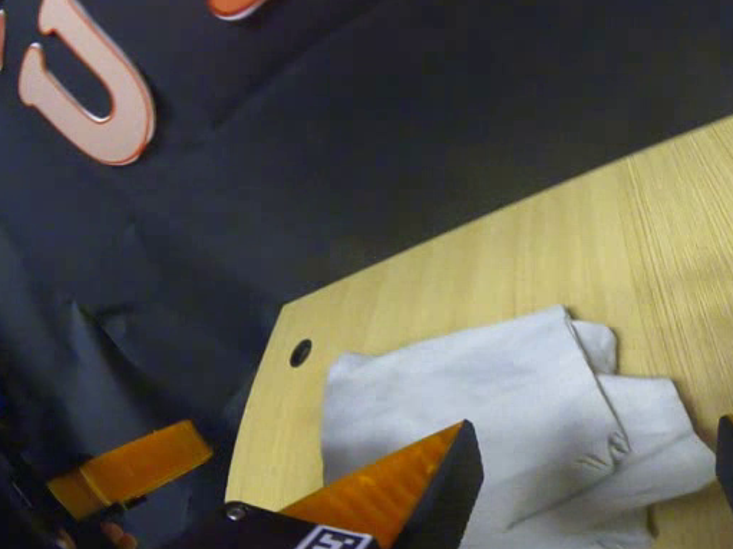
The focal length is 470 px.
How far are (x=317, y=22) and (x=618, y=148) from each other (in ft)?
1.204

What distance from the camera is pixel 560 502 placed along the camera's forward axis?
24.9 cm

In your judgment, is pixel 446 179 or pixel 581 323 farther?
pixel 446 179

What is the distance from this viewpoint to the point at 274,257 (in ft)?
2.373

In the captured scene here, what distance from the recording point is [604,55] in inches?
13.83

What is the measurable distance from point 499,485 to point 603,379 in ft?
0.381

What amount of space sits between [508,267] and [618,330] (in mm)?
182

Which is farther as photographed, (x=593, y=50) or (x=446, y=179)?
(x=446, y=179)

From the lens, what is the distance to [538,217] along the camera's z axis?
20.28 inches

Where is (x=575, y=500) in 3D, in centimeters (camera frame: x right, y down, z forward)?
(11.4, 17.1, 24.3)

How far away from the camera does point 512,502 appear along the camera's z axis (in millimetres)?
273

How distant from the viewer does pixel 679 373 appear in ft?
0.869

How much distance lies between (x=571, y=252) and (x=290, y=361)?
1.639ft

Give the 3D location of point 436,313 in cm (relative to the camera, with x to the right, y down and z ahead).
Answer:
(8.2, 5.2, 54.2)

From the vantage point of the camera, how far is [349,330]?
2.172 ft

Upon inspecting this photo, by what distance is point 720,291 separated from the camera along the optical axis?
27.5 cm

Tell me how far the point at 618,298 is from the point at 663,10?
319mm

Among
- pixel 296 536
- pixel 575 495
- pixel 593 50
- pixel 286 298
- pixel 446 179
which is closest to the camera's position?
pixel 296 536

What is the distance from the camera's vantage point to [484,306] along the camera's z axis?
489 millimetres

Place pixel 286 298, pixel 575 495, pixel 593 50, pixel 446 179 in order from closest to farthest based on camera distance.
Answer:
pixel 575 495 < pixel 593 50 < pixel 446 179 < pixel 286 298

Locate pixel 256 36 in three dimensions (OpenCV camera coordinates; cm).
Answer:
(-14.3, -25.6, 41.1)

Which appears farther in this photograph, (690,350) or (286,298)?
(286,298)
